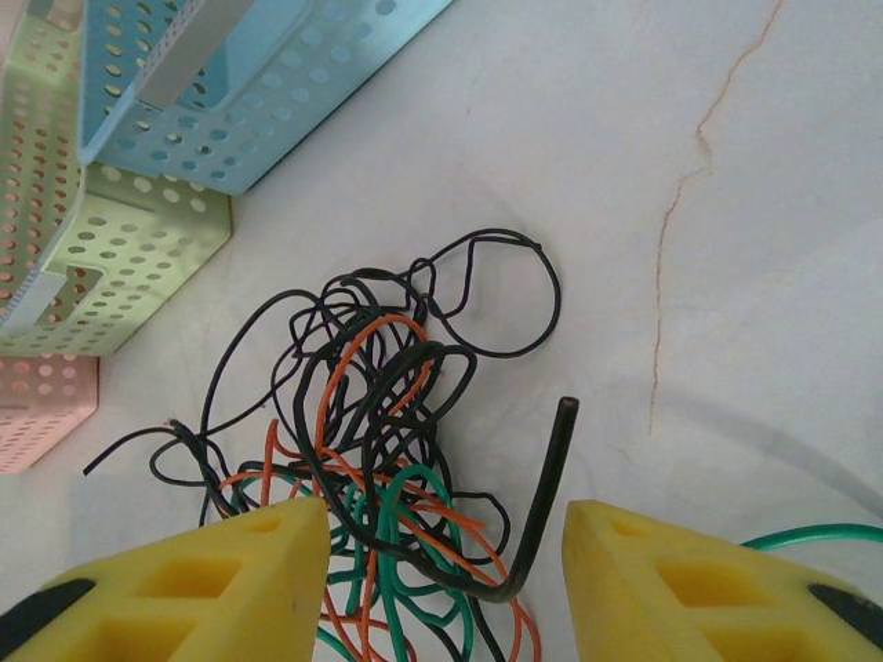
So, are my fingers currently right of the pale green basket at pixel 135,235? Write 1 for yes and 0 for no.
=> 1
Based on the image, should the gripper go left or right to retreat from the blue basket at pixel 203,90?
=> Right
When the thin brownish crack at pixel 759,42 is moved to the blue basket at pixel 203,90, does it go right or left in the photo?
=> Left
